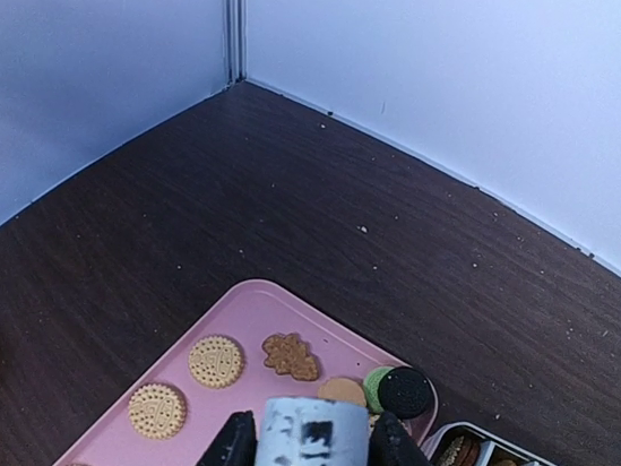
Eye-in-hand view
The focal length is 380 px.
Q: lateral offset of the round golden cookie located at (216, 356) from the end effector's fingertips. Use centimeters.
Left: 7.9 centimeters

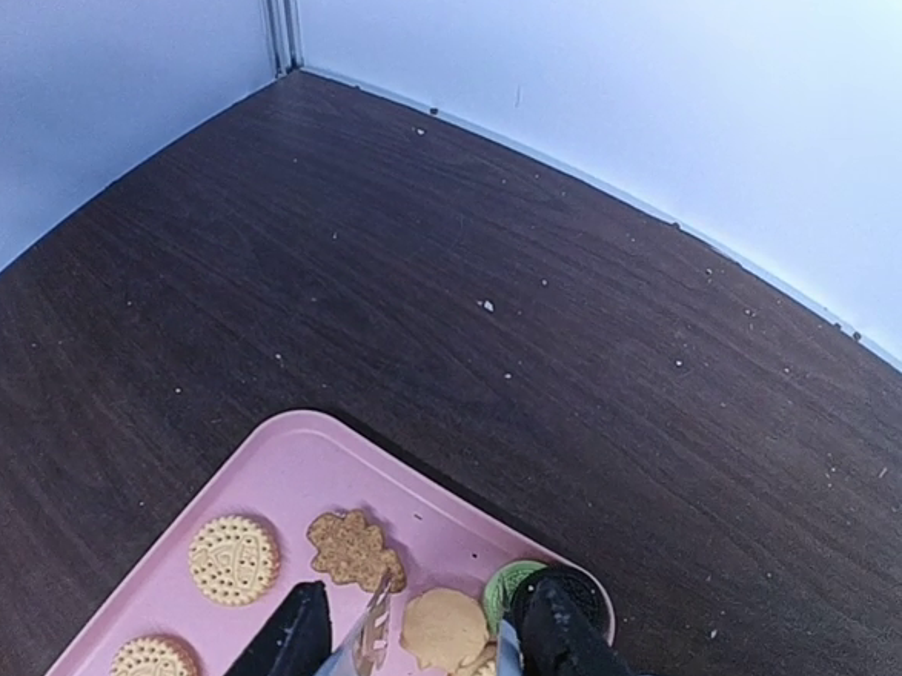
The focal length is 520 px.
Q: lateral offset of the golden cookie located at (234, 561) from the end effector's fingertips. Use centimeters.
Left: 9.5 centimeters

